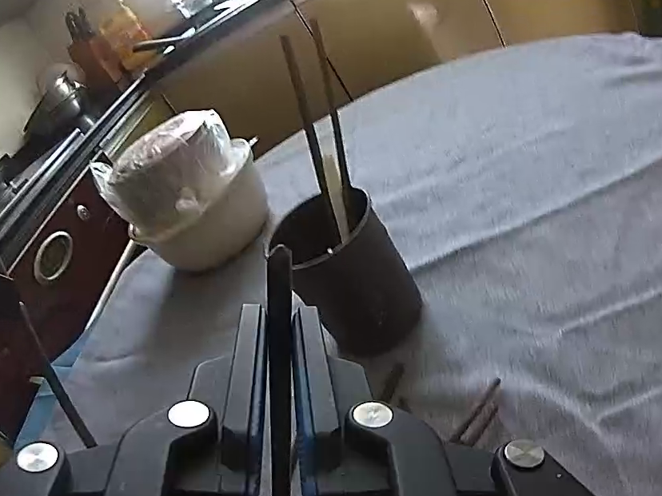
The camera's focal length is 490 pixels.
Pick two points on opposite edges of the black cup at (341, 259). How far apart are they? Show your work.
Actual span ≈ 12.5 cm
Endpoints: (304, 200), (394, 345)
Span in the image = √((394 − 304)² + (345 − 200)²) = 171 px
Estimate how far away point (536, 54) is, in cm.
53.4
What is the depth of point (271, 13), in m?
1.145
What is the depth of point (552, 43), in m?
0.531
